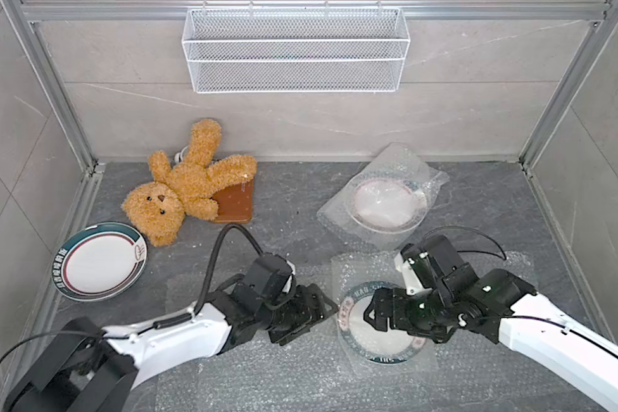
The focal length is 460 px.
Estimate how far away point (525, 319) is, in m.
0.529
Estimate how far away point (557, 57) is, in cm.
103.7
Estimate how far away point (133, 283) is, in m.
0.970
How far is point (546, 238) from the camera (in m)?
1.082
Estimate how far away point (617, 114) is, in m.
0.966
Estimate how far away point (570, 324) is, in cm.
51.6
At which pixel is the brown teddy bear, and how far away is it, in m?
(157, 211), 1.019 m
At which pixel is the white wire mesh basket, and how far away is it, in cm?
(344, 57), 89.6 cm
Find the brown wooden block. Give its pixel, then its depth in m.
(235, 200), 1.107 m
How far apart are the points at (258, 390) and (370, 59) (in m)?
0.659
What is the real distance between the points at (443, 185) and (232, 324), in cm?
68.7
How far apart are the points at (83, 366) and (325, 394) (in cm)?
48.4
